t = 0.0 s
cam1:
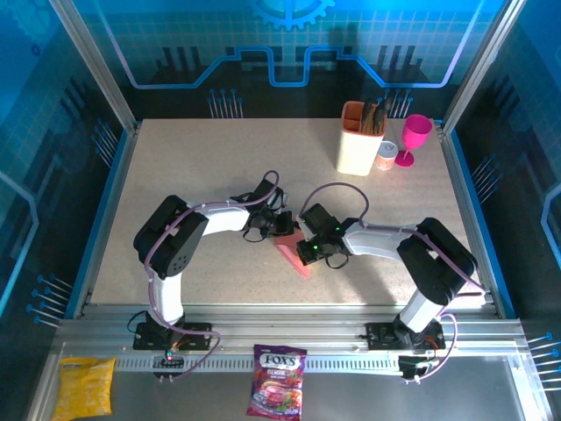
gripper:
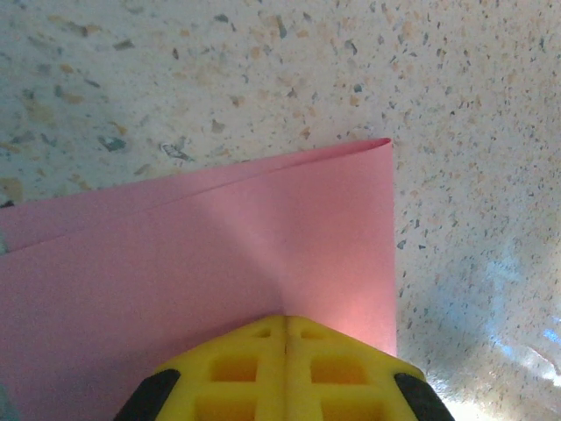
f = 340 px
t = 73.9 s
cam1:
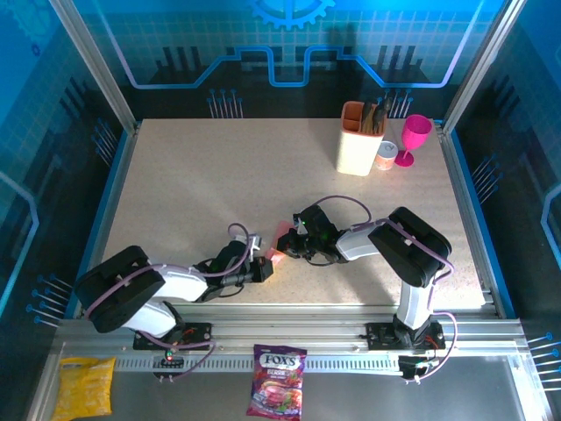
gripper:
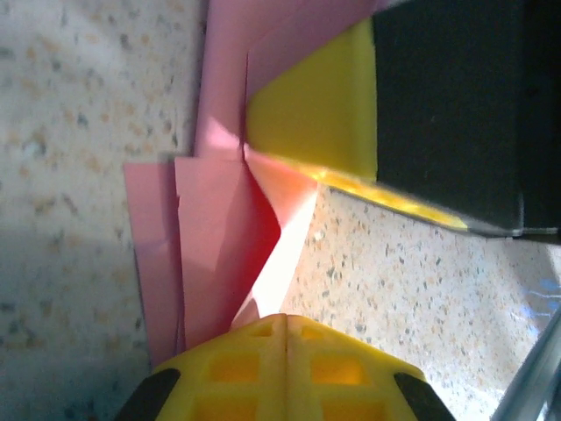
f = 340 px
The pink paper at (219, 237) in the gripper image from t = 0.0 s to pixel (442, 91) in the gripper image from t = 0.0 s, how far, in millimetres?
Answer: 90 mm
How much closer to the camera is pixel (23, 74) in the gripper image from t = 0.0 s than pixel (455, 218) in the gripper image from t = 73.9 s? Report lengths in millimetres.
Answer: 22 mm
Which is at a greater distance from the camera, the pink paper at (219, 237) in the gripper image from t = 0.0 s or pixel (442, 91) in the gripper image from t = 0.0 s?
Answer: pixel (442, 91) in the gripper image from t = 0.0 s
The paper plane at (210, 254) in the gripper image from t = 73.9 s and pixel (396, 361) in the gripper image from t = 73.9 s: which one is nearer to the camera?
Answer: pixel (396, 361) in the gripper image from t = 73.9 s
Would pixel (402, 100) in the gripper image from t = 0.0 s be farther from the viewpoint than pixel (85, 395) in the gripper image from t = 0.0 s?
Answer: yep
